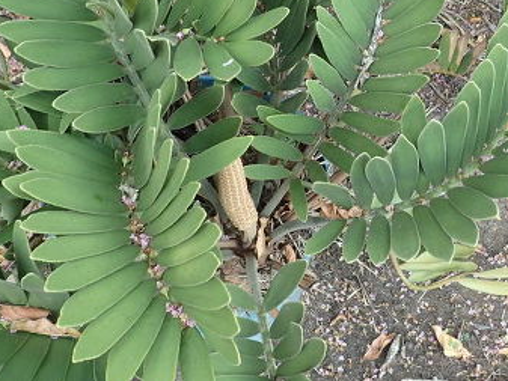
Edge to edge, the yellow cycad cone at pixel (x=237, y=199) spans 0.03 meters.
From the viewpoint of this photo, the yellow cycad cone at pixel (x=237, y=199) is 1.22 meters away.
